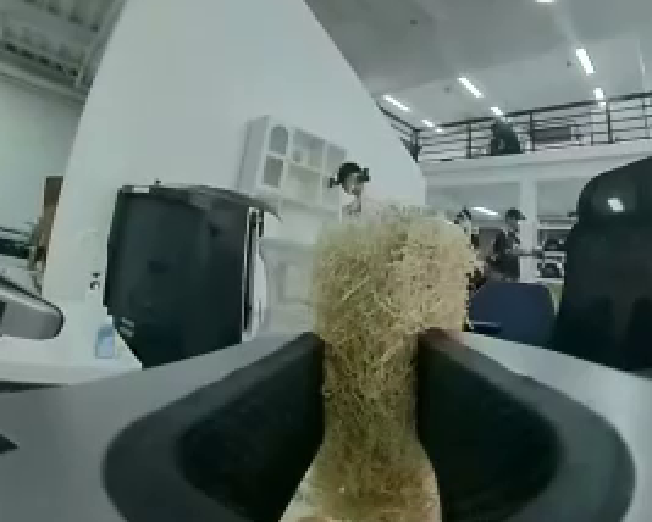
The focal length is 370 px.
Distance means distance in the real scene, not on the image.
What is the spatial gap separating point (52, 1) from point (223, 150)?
2.23 metres

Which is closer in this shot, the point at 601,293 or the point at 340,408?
the point at 340,408

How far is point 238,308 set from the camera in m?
1.68

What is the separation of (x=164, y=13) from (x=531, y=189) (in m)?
5.35

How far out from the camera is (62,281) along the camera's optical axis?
161.6cm

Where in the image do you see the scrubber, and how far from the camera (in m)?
(377, 369), 0.106 m

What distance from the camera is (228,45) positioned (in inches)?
104.88

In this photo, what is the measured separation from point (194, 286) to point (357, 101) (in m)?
3.08

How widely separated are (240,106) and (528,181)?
4479 mm

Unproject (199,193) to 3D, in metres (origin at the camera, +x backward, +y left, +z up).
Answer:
(-1.503, 0.531, 0.260)

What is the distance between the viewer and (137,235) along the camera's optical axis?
158.5 cm

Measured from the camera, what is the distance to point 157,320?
1.52 meters

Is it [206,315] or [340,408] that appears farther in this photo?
[206,315]

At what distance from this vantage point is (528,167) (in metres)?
5.08

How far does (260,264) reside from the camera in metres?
1.76

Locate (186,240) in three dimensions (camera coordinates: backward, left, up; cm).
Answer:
(-150.5, 56.8, 6.8)

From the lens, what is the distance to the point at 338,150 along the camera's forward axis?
345.8 cm

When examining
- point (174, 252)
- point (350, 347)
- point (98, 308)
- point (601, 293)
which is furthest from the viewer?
point (174, 252)
